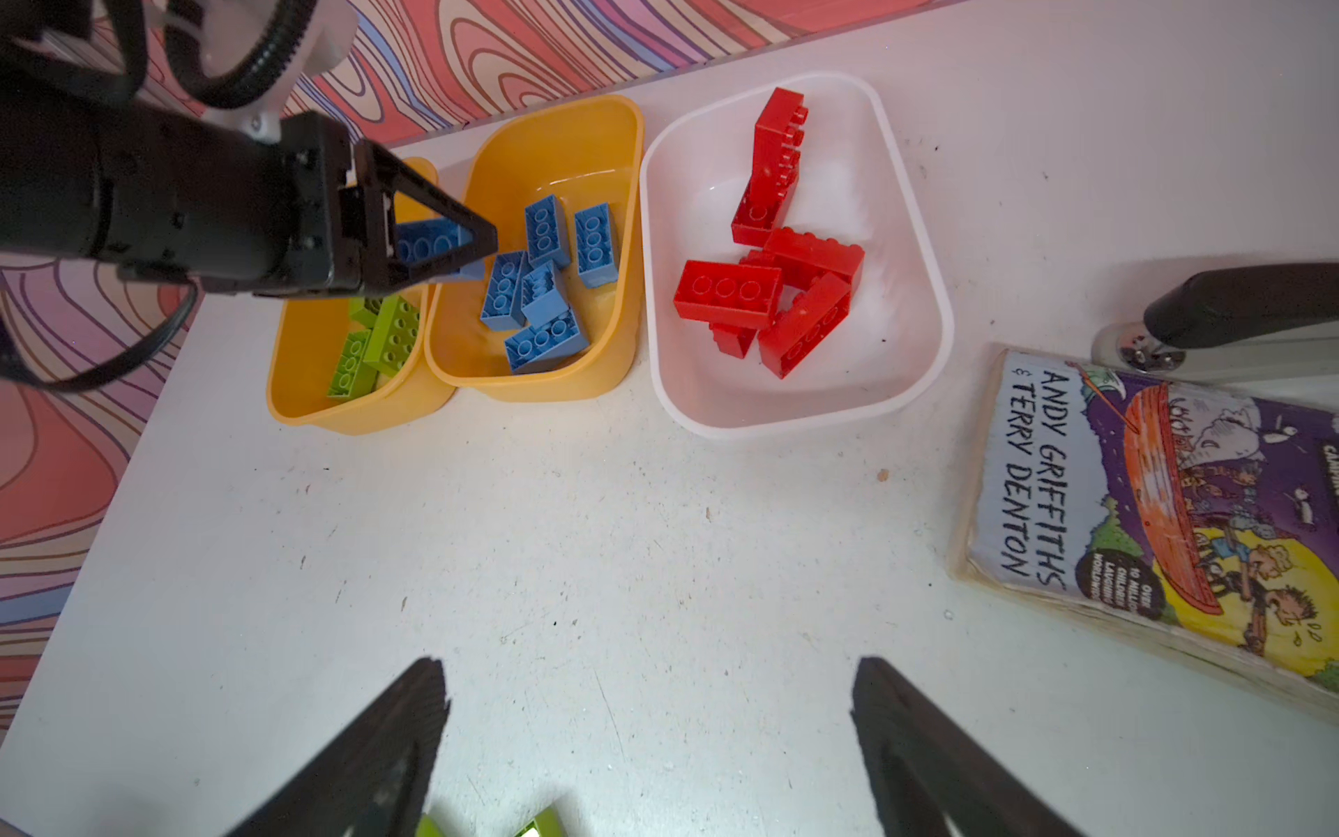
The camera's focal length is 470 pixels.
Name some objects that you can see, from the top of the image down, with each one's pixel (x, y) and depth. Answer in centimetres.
red toy brick: [778, 136]; 29.4 cm
yellow plastic bin: [586, 153]; 43.3 cm
white plastic bin: [853, 185]; 35.2 cm
red toy brick: [761, 209]; 35.1 cm
red toy brick: [803, 258]; 31.5 cm
red toy brick: [743, 296]; 29.7 cm
green toy brick: [364, 311]; 44.9 cm
red toy brick: [814, 313]; 29.9 cm
green toy brick: [395, 332]; 42.8 cm
yellow plastic bin: [310, 337]; 44.6 cm
red toy brick: [736, 342]; 32.1 cm
green toy brick: [353, 378]; 43.0 cm

